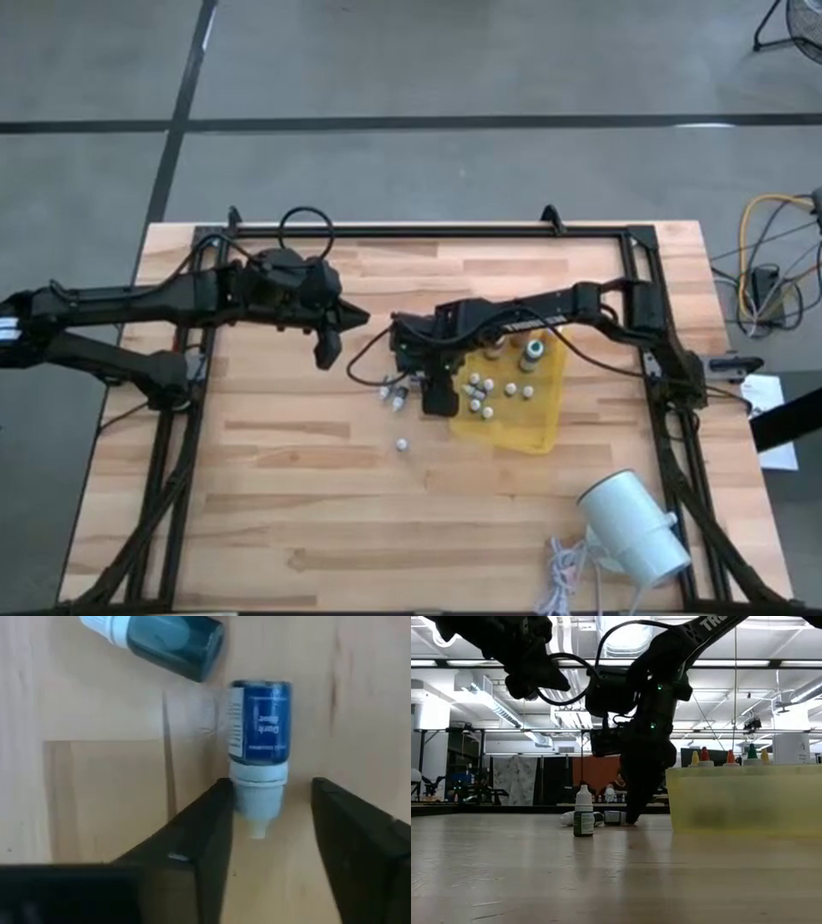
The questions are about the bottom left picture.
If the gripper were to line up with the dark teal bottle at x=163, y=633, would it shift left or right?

Should be left.

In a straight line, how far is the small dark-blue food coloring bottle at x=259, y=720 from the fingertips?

Close to 3.2 cm.

